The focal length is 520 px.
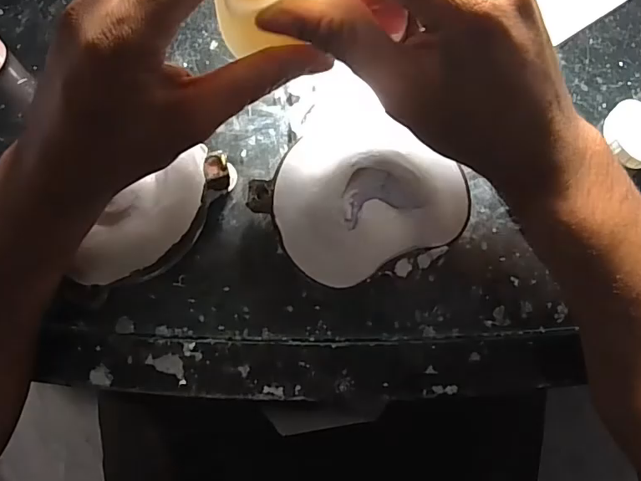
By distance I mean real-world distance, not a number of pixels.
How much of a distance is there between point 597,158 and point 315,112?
0.544 feet

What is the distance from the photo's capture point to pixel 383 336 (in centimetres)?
28.3

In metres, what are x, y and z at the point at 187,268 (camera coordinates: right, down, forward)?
(-0.076, 0.017, 0.288)

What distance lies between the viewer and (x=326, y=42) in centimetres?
18.5

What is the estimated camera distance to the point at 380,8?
190mm

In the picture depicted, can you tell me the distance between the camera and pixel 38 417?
96.1cm

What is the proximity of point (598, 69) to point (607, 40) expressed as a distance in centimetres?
3.4

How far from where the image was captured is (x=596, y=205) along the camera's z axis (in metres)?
0.20

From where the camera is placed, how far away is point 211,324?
0.28 meters

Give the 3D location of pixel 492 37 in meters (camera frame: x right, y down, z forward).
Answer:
(0.060, -0.069, 0.161)

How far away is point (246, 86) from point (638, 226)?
18.3 cm

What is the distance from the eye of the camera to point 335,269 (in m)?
0.26

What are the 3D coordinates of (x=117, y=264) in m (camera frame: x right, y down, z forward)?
(-0.107, 0.013, 0.256)

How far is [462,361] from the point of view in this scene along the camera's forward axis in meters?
0.28

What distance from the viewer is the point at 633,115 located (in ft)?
0.98
